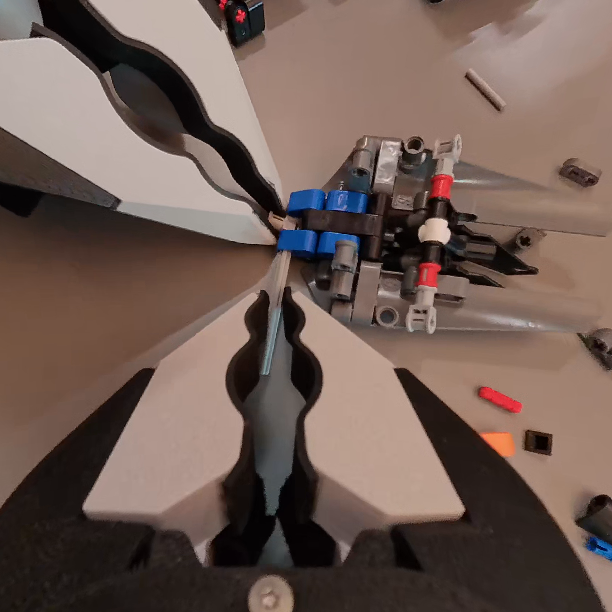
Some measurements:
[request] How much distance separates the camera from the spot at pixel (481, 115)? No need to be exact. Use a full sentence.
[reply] Relative to the camera, the spot at pixel (481, 115) sits at a depth of 7 inches.
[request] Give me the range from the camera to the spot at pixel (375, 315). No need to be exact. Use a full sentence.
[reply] In camera coordinates, the spot at pixel (375, 315) has a depth of 5 inches.
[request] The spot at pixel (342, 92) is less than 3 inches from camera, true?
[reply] nope
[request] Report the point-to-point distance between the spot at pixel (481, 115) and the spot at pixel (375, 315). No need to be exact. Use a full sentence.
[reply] The distance separating the spot at pixel (481, 115) and the spot at pixel (375, 315) is roughly 5 inches.
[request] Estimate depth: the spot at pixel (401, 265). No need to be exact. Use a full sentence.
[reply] From the look of it, the spot at pixel (401, 265) is 6 inches from the camera.
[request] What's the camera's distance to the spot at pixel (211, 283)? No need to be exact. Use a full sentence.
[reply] The estimated depth of the spot at pixel (211, 283) from the camera is 6 inches.
